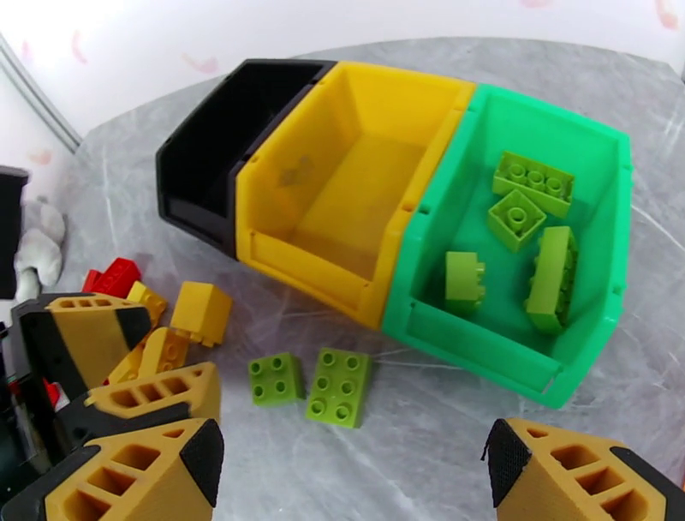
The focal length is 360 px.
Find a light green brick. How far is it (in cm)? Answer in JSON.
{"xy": [465, 294], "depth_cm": 20.5}
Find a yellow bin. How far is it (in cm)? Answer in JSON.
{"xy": [331, 188], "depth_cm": 30.6}
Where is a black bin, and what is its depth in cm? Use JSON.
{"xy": [200, 159], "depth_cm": 32.1}
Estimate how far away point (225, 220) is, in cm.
26.1
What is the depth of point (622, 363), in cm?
18.8
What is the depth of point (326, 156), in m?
0.294
